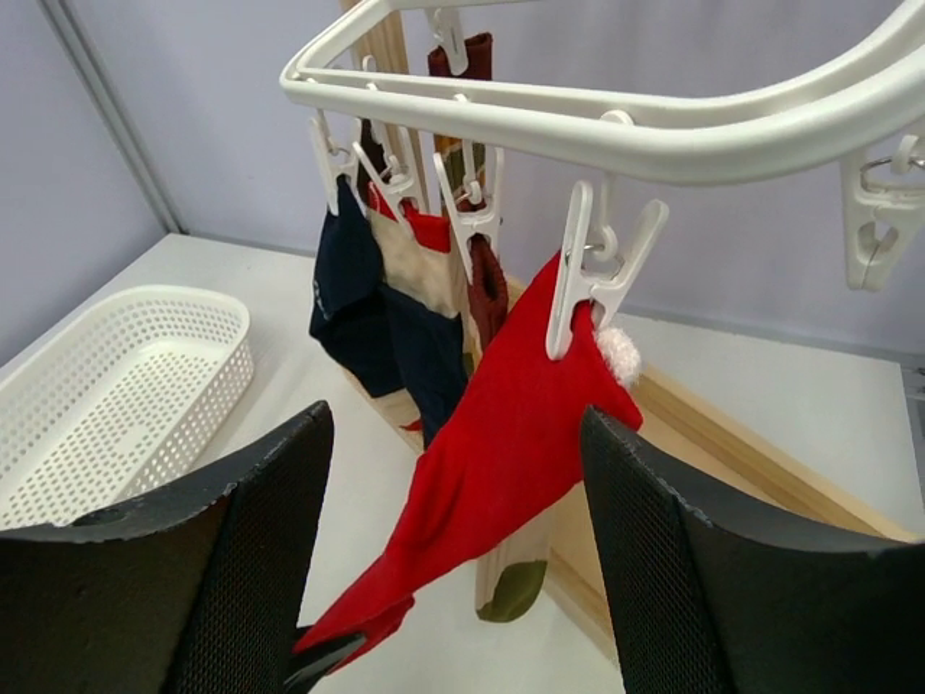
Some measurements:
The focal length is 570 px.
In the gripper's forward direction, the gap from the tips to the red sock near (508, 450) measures 1.2 cm.
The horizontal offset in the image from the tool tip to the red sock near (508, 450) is 1.7 cm to the right.
